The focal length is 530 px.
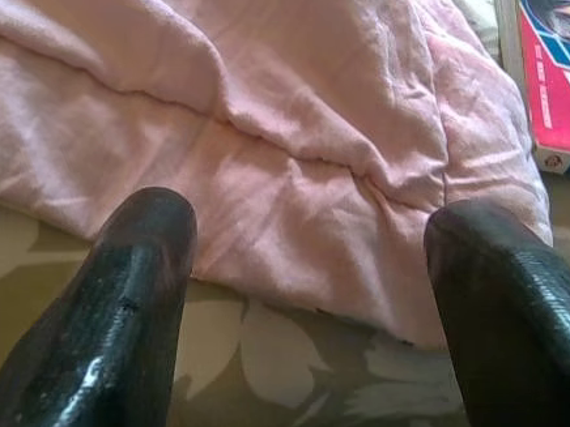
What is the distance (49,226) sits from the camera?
0.579ft

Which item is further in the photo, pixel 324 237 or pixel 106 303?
pixel 324 237

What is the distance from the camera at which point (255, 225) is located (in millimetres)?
179

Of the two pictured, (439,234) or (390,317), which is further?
(390,317)

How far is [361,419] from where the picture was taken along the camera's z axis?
0.769ft

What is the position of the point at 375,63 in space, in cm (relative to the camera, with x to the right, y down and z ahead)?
(3.2, -5.3, 18.6)

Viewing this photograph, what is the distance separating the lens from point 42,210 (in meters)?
0.171

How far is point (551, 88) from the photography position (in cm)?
23.0

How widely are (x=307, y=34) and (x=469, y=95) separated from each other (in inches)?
2.56

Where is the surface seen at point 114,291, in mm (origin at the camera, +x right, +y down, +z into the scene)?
(-21, 10, 64)

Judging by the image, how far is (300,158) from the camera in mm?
183

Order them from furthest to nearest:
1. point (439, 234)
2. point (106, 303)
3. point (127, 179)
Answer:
point (127, 179)
point (439, 234)
point (106, 303)

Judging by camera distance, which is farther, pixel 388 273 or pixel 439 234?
pixel 388 273

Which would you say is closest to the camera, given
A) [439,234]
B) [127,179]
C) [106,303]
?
[106,303]

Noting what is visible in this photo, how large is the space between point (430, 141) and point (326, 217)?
46 mm

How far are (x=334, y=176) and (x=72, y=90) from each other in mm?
93

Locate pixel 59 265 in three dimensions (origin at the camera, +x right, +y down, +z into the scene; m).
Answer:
(-0.078, 0.018, 0.179)

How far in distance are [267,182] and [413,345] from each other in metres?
0.077

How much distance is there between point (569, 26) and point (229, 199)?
0.196m

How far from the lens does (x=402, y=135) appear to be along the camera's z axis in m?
0.184

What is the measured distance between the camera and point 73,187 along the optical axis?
17.3cm

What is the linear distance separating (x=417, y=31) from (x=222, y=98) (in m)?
0.077

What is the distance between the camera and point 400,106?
0.185 meters
